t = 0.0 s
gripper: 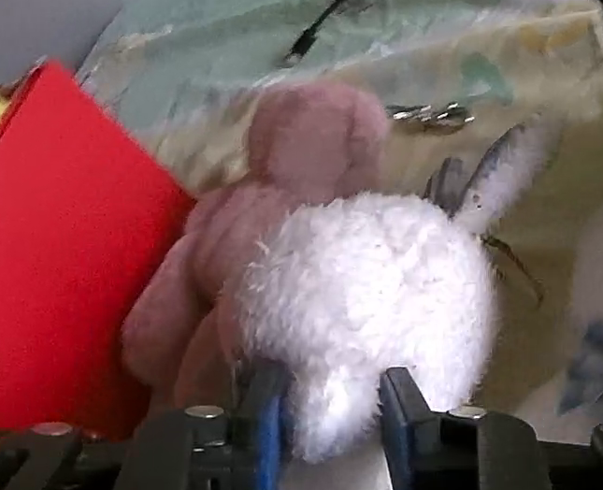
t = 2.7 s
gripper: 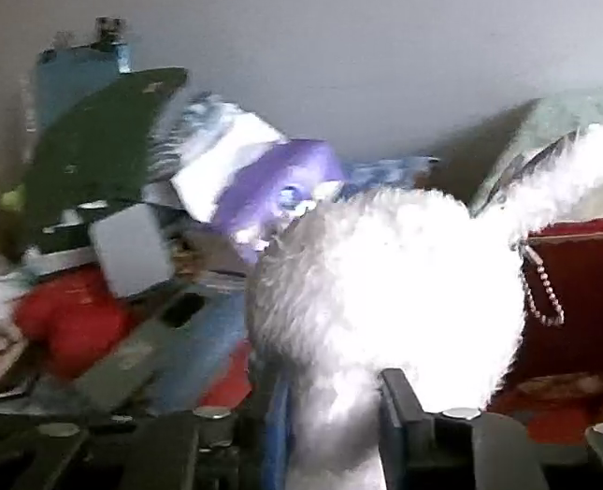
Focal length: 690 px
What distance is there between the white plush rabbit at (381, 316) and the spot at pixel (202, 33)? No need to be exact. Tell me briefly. Best guess: 82 cm.
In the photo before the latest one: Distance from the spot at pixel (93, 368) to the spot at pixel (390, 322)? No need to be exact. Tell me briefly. Straight line: 21 cm.
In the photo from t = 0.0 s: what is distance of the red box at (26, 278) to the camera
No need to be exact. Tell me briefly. Roughly 28 cm.
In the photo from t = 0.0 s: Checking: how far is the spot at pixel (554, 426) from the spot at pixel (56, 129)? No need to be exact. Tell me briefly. Around 25 cm, point to point.
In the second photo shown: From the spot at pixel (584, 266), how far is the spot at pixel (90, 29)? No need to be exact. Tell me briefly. Around 92 cm.
